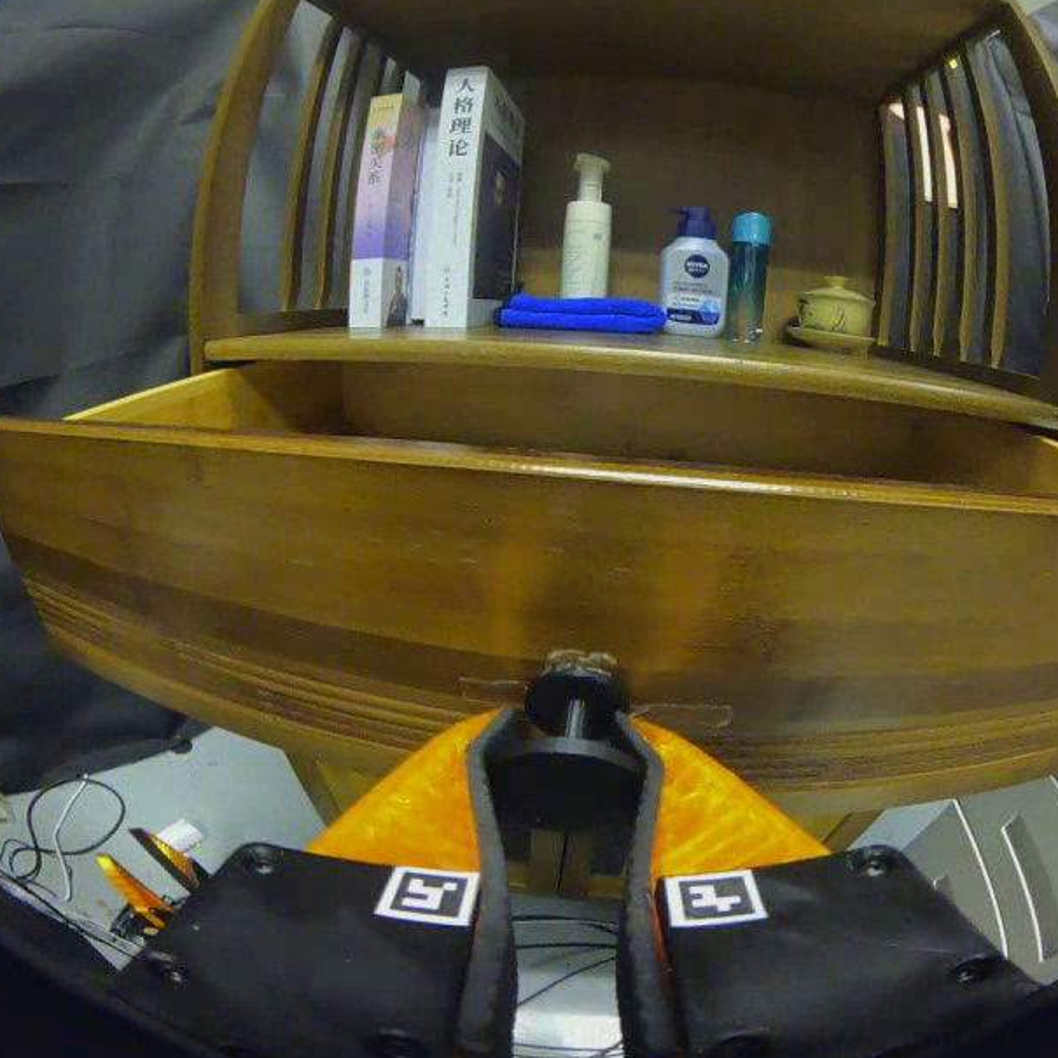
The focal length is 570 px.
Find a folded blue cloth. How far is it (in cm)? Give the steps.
Pixel: (581, 313)
Edges: (497, 312), (665, 317)
Span in pixels = sqrt((665 - 497)^2 + (317 - 312)^2) = 168 px
Actual span: about 13.4 cm
Depth = focal length * actual span / span in pixels = 570 * 13.4 / 168 = 45.5 cm
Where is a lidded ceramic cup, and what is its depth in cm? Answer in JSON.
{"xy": [836, 308], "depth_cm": 46.7}
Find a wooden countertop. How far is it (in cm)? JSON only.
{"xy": [932, 383], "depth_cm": 26.6}
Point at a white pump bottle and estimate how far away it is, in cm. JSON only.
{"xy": [584, 233], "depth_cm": 46.5}
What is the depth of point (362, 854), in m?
0.073
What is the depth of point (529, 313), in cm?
43.1
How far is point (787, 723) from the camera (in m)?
0.146
